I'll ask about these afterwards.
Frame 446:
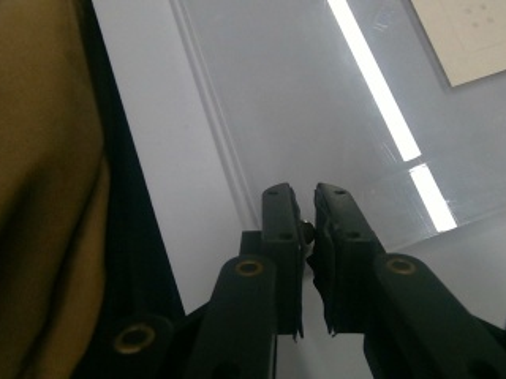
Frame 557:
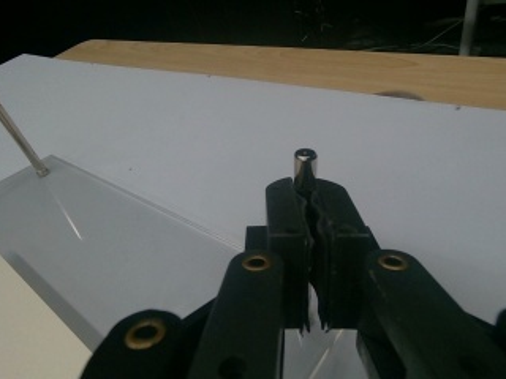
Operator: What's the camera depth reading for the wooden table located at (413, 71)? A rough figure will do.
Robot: 266 mm.
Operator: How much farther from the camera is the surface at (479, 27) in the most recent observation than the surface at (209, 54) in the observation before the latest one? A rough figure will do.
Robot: 1403 mm.
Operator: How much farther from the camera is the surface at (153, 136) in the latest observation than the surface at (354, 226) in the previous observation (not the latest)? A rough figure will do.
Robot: 177 mm.
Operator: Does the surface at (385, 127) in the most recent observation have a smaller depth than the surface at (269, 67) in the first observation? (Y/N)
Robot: N.
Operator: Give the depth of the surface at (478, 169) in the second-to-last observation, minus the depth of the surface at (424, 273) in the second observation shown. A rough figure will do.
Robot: 58 mm.
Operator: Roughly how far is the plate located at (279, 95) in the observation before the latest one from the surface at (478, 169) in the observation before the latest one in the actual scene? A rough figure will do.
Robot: 80 mm.
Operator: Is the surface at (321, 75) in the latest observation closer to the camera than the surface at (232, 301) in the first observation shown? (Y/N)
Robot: N.
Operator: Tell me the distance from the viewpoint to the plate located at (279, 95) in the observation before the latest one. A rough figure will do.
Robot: 133 mm.
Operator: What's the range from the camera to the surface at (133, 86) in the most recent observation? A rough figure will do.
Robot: 338 mm.
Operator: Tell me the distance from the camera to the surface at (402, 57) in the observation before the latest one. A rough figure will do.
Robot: 133 mm.
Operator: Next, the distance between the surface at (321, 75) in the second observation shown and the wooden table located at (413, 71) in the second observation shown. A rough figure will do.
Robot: 76 mm.
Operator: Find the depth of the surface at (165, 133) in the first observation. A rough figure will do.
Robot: 133 mm.
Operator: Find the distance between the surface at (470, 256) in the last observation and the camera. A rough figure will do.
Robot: 128 mm.
